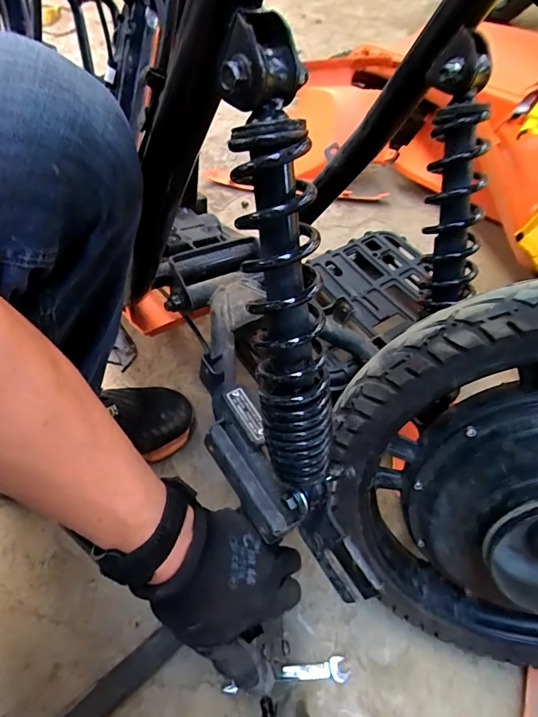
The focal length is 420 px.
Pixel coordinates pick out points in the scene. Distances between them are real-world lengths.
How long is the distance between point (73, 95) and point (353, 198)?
70.3cm

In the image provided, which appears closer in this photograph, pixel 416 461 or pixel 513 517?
pixel 513 517

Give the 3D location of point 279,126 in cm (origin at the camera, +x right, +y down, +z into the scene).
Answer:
(0.5, -10.9, 19.7)

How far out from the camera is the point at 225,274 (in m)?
0.479

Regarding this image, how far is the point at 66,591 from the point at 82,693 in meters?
0.099

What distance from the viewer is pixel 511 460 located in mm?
313

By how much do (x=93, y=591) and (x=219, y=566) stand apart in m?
0.265

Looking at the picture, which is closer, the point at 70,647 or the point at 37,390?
the point at 37,390

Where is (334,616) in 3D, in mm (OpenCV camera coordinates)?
(74, 290, 472)

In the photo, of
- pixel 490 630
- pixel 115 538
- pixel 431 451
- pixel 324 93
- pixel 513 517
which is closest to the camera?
pixel 115 538

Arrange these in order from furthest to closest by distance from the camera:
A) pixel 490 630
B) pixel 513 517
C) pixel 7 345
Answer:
1. pixel 490 630
2. pixel 513 517
3. pixel 7 345

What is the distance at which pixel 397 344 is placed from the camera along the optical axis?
1.058 ft

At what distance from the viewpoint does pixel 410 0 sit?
1.271 metres

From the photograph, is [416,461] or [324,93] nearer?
[416,461]

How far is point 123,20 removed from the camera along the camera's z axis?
330mm

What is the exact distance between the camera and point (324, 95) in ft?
2.594

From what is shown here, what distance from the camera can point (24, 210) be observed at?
0.209 metres

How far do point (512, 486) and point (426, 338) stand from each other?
132 mm

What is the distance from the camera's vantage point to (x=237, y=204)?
842mm

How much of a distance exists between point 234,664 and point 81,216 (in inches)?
12.26

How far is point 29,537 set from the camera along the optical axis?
0.505 metres

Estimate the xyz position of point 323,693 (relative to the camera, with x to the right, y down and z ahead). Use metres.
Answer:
(0.056, 0.342, 0.429)

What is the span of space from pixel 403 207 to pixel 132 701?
0.852 meters
